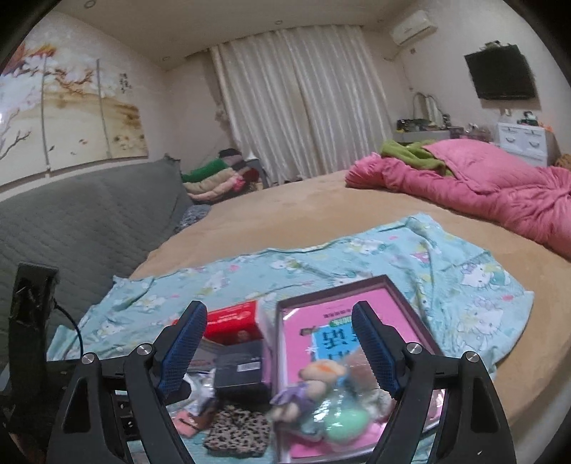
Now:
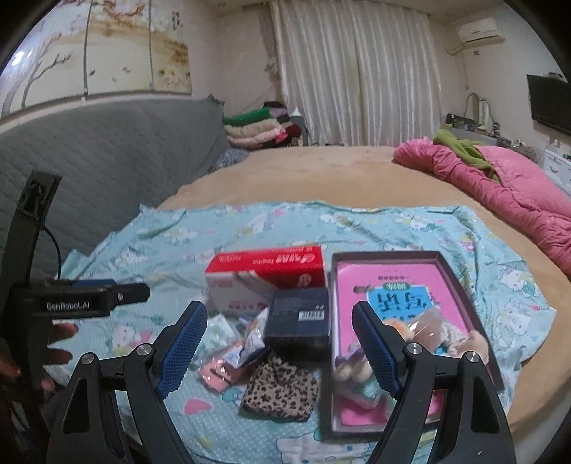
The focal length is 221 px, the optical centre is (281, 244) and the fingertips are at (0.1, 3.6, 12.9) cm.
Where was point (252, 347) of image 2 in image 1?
[203, 399]
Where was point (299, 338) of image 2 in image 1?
[240, 387]
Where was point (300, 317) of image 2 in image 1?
[239, 369]
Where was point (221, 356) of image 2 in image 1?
[185, 408]
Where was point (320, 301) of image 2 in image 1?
[256, 353]
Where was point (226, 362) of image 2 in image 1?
[189, 412]
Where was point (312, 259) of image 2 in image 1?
[246, 316]
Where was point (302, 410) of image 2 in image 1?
[254, 447]
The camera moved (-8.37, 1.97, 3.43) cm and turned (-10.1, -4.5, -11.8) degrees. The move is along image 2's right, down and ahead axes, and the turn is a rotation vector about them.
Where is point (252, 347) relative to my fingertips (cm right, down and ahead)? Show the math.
Match in image 1: (203, 399)
Lens distortion: too large to triangulate
Depth ≈ 21.9 cm
Right of the camera ≈ -3.1 cm
Down from the camera ≈ 11.2 cm
Offset = (right, down, depth) − fingertips = (-3.1, 11.2, 21.9) − (0.1, 3.6, 12.9) = (-3.2, 7.6, 9.0) cm
Between the fingers? no
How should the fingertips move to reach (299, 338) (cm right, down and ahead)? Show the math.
Match in image 1: (240, 387)
Lens distortion: too large to triangulate
Depth ≈ 23.0 cm
Right of the camera ≈ 2.0 cm
Down from the camera ≈ 10.5 cm
Offset = (right, down, depth) − fingertips = (2.0, 10.5, 23.0) − (0.1, 3.6, 12.9) = (1.9, 6.9, 10.1) cm
Between the fingers? no
